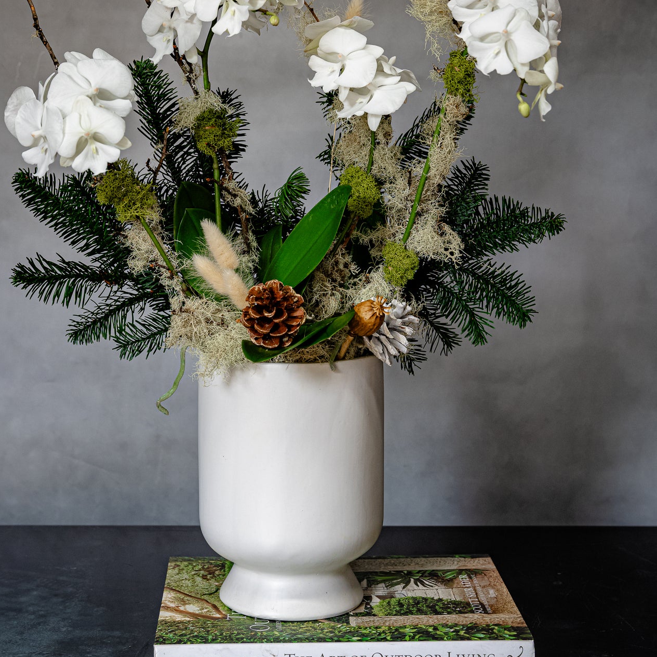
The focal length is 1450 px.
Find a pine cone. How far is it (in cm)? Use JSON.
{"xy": [272, 314], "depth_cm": 114.1}
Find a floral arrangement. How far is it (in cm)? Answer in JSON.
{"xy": [265, 239], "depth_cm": 124.5}
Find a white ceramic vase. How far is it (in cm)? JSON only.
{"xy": [292, 483], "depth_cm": 120.1}
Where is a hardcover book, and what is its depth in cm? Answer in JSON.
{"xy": [356, 640], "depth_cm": 121.0}
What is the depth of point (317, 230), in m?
1.187
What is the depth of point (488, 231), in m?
1.275
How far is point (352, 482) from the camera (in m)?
1.219
